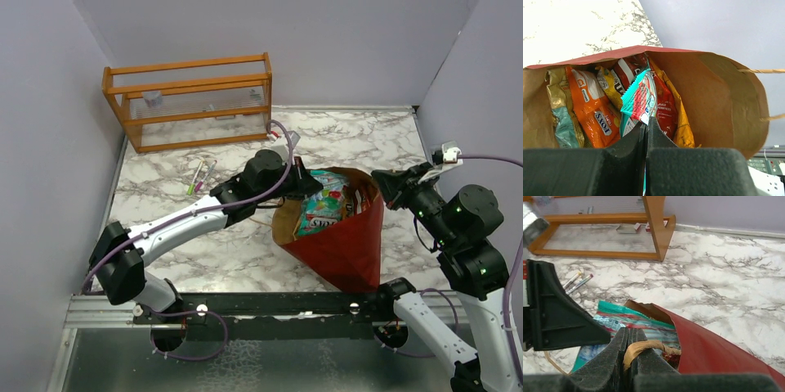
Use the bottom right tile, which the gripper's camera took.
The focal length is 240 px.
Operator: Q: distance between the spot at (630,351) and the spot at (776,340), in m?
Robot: ~0.492 meters
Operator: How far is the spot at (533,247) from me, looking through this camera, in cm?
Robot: It's 84.5 centimeters away.
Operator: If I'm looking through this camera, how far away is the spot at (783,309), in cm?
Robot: About 54.9 centimeters.
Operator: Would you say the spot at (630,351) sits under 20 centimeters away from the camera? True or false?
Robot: True.
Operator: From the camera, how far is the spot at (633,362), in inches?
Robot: Roughly 3.5 inches from the viewpoint.
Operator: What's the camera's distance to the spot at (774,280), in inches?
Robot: Depth: 23.7 inches.
